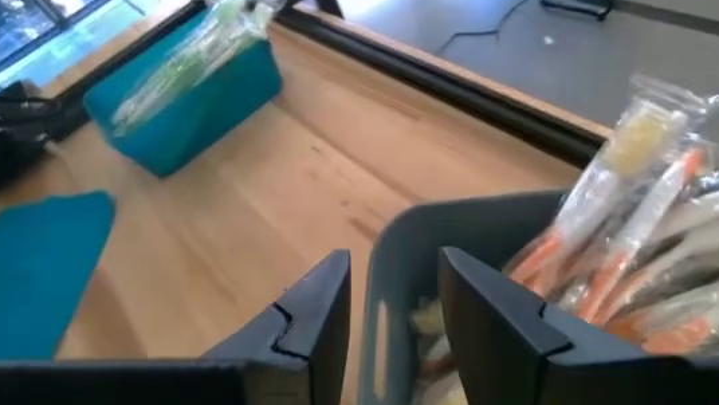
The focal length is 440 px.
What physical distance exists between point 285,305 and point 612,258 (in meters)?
0.18

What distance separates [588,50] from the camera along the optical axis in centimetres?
156.0

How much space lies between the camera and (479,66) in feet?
5.49

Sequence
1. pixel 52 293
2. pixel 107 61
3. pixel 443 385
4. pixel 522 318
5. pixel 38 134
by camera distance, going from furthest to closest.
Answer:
pixel 107 61, pixel 38 134, pixel 52 293, pixel 443 385, pixel 522 318

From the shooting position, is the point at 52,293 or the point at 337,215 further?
the point at 52,293

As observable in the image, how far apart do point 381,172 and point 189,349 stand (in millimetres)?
201

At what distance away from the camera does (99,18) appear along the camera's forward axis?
9.610 ft

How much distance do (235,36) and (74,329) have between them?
0.29 meters

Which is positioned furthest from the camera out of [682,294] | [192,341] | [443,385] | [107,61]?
[107,61]

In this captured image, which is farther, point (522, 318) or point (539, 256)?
point (539, 256)

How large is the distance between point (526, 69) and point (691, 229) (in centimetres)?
157.0

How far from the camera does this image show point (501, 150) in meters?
0.34

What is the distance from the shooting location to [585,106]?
1.42 metres

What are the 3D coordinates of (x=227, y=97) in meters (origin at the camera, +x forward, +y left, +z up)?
(0.432, 0.132, 0.106)

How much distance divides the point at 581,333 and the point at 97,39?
131.49 inches

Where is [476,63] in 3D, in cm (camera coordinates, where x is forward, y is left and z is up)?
(168.8, -46.1, 54.5)

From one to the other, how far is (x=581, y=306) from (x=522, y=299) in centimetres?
14.3

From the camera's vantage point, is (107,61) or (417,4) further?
(417,4)

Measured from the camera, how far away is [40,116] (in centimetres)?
54.2

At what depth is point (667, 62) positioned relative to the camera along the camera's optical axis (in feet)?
4.69

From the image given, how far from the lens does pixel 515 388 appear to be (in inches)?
2.61

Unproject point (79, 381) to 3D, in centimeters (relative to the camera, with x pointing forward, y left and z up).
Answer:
(3.5, 2.3, -1.4)

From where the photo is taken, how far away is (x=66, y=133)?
21.53 inches
